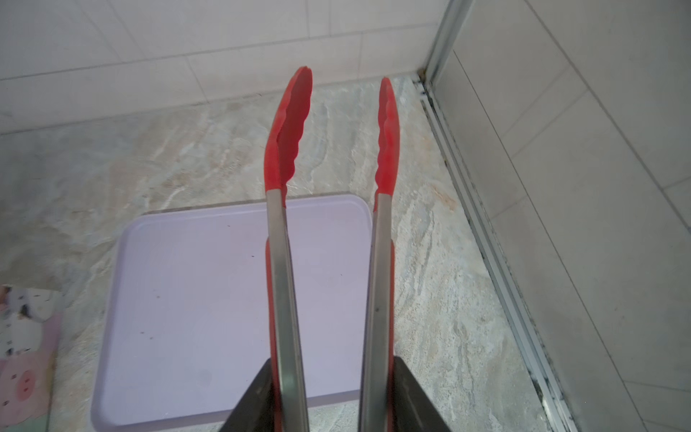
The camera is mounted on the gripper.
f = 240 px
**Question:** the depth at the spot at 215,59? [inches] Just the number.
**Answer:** 16.6

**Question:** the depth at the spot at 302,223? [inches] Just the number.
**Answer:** 15.1

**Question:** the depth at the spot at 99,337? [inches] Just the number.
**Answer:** 12.9

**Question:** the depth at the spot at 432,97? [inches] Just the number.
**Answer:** 20.8

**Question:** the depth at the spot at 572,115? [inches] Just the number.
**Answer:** 11.4

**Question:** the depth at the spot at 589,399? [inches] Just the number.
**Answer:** 12.8

